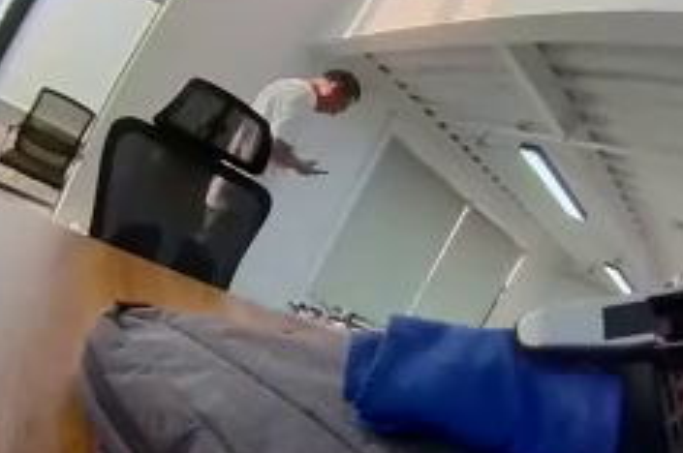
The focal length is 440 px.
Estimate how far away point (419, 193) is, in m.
4.822
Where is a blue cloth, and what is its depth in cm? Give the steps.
Location: (469, 387)
Opposite edges: (470, 444), (499, 328)
Size in the image = sqrt((499 - 470)**2 + (444 - 328)**2) = 120 px
True size ~ 6.8 cm
Depth = focal length * true size / size in the image = 440 * 6.8 / 120 = 24.9 cm
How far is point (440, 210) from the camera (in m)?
5.054
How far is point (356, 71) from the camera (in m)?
3.887
